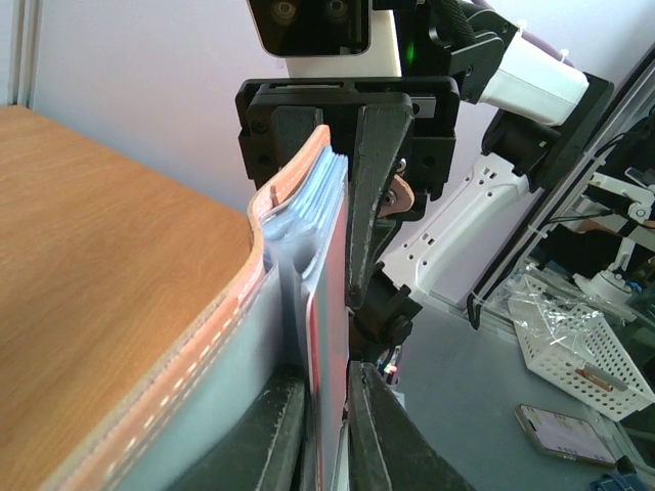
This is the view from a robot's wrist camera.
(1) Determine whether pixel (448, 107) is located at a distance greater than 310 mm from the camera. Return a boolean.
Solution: false
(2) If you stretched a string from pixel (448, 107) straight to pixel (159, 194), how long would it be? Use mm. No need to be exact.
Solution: approximately 646 mm
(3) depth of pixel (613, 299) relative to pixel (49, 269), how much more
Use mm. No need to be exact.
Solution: approximately 745 mm
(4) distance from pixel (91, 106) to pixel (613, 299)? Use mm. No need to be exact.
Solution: approximately 1487 mm
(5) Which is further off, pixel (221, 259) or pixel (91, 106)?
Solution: pixel (91, 106)
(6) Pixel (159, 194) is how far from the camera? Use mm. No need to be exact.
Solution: approximately 718 mm
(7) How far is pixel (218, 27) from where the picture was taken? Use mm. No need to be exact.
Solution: approximately 689 mm
